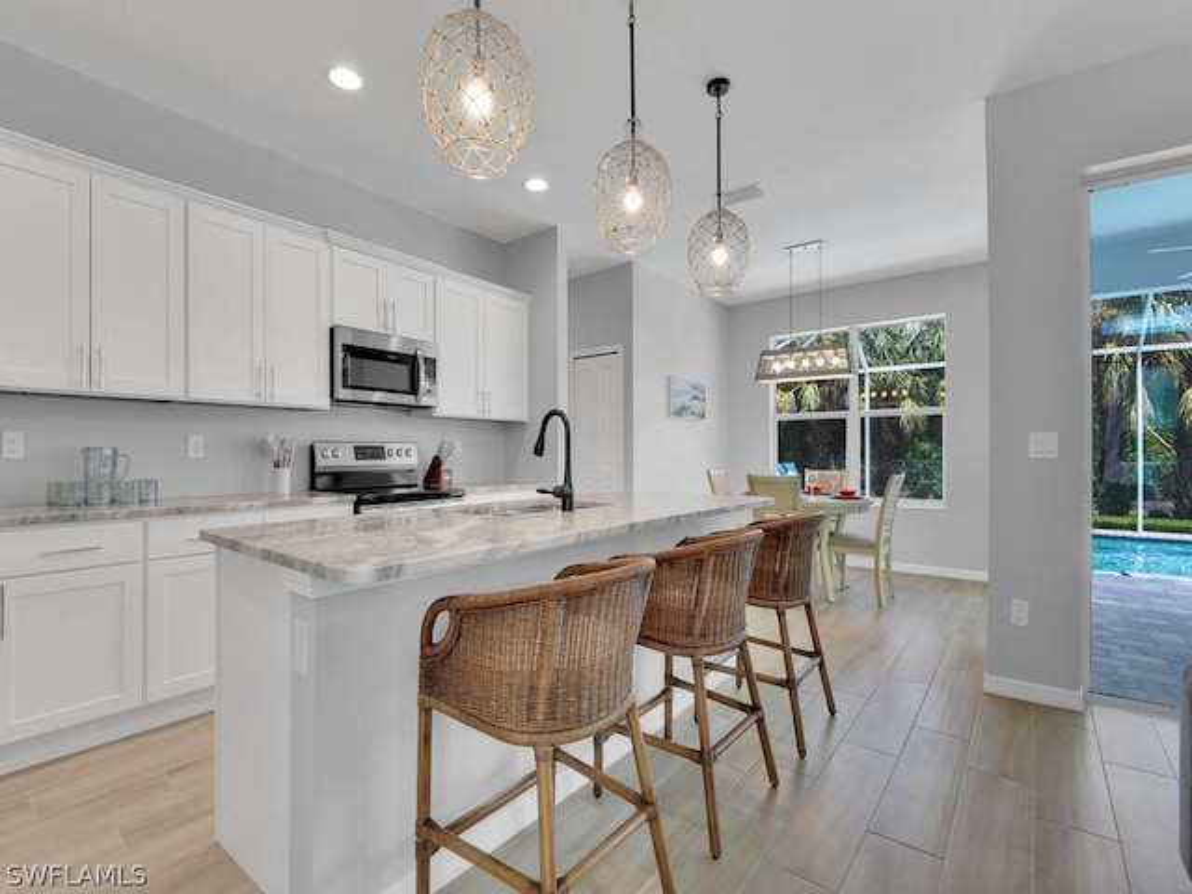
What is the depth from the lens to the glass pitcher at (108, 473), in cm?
260.4
